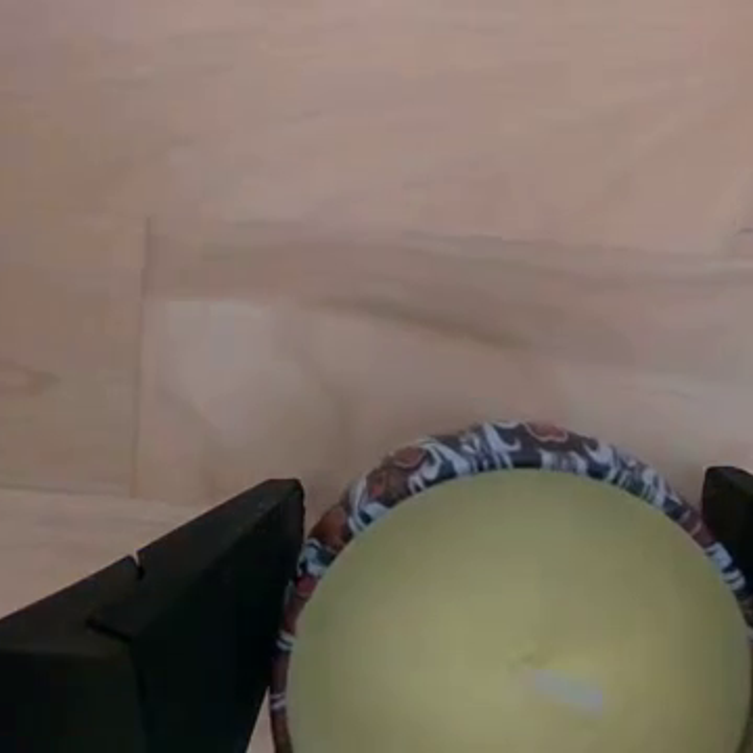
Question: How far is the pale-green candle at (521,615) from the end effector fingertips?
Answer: Close to 0.032 metres.

